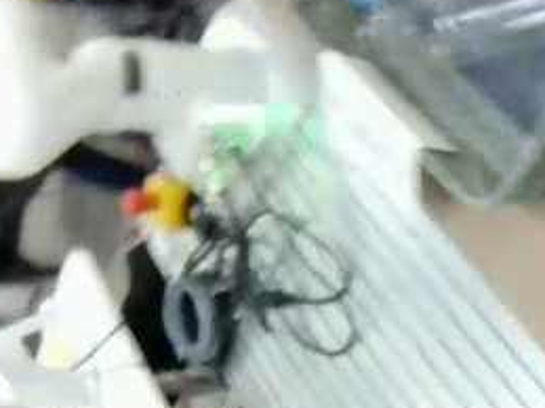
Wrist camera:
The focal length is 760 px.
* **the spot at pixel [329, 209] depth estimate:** 94.0 cm
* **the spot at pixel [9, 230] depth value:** 304.5 cm
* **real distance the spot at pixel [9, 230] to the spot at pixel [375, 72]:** 270.1 cm
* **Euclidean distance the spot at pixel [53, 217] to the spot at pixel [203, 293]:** 242.1 cm
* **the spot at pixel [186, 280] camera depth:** 110.9 cm
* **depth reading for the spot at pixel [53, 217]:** 334.3 cm
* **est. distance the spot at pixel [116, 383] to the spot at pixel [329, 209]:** 46.0 cm
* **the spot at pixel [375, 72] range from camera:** 61.7 cm
